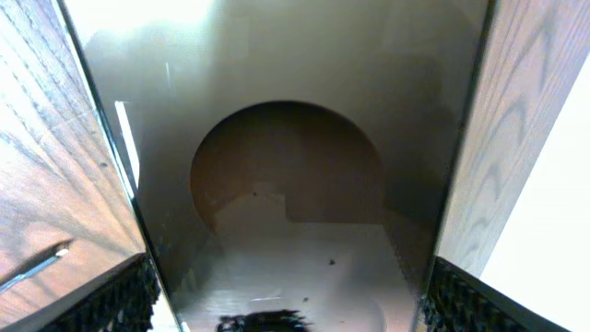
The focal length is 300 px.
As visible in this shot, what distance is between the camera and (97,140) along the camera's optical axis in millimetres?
186

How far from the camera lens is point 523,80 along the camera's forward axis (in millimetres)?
326

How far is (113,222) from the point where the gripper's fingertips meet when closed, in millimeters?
191

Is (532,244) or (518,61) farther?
(532,244)

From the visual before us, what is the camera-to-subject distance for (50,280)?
0.767ft

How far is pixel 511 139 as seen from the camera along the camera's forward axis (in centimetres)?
39.3

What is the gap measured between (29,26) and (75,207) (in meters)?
0.118

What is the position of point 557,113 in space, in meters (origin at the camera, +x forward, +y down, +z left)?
(0.405, -0.072, -0.355)

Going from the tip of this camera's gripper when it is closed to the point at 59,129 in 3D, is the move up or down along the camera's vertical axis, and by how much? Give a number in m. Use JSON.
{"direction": "up", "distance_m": 0.055}

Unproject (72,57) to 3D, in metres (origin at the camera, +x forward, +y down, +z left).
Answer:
(0.156, -0.057, 0.119)

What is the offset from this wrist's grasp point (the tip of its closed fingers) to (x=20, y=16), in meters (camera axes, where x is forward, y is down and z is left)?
(0.044, -0.104, 0.129)

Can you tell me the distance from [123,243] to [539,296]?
73.6 cm

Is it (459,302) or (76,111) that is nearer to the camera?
(459,302)

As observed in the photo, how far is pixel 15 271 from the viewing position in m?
0.217

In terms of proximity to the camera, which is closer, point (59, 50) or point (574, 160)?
point (59, 50)

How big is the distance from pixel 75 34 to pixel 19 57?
2.8cm

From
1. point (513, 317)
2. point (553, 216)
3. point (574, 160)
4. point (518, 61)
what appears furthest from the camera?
point (553, 216)

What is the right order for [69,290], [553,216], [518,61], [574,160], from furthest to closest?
[553,216] → [574,160] → [518,61] → [69,290]

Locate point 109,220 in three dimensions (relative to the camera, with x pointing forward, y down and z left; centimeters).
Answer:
(22.3, 4.1, 14.1)

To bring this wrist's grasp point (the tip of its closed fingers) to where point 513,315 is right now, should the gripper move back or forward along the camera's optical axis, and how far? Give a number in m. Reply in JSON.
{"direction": "back", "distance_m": 0.035}

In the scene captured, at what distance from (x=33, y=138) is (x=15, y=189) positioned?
0.129 ft

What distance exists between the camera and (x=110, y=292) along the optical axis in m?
0.073

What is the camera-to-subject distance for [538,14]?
0.905 feet

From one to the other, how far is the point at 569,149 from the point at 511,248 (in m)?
0.270

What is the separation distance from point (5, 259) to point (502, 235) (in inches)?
29.58

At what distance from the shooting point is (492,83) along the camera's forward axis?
1.011 ft

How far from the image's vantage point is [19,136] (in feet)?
0.551
